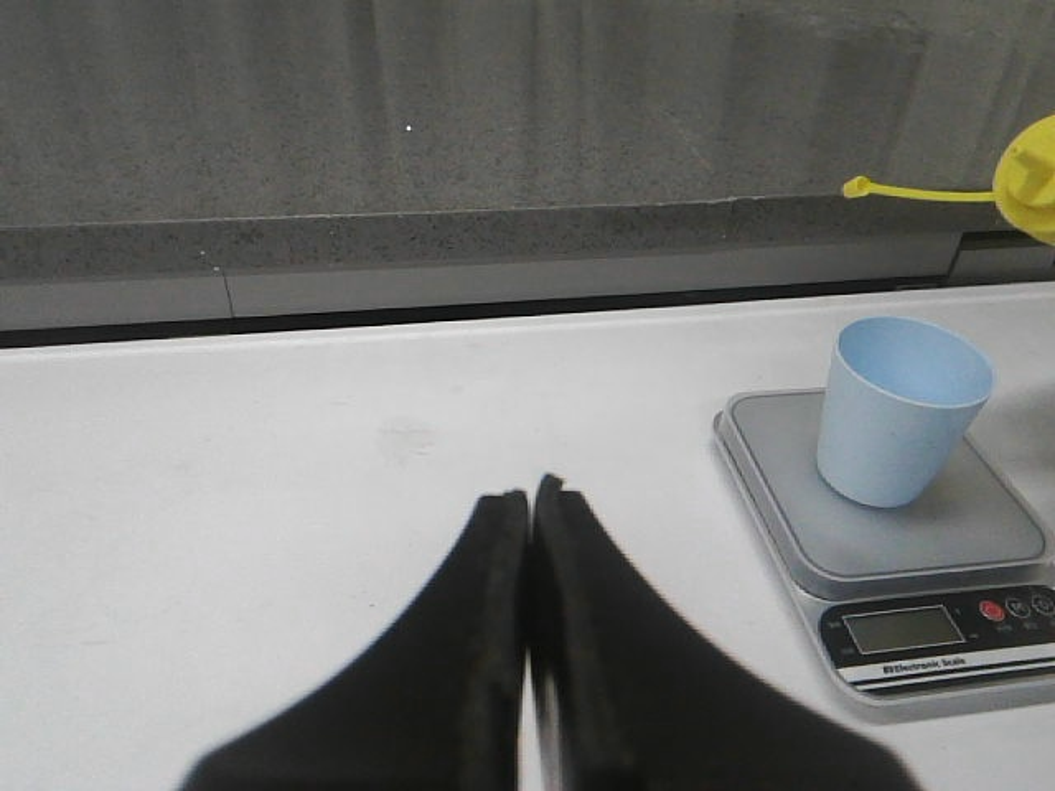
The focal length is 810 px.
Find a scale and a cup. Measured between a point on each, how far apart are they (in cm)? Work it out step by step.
Scale: at (925, 597), depth ~ 41.1 cm
Cup: at (910, 383), depth ~ 43.8 cm
Difference in the image plane ~ 10.7 cm
Depth difference = 43.8 - 41.1 = 2.7 cm
Straight-line distance = sqrt(difference in the image plane**2 + depth difference**2) = sqrt(10.7**2 + 2.7**2) = 11.0 cm
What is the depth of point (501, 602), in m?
0.088
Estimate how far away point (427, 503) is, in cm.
47.8
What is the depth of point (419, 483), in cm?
49.1
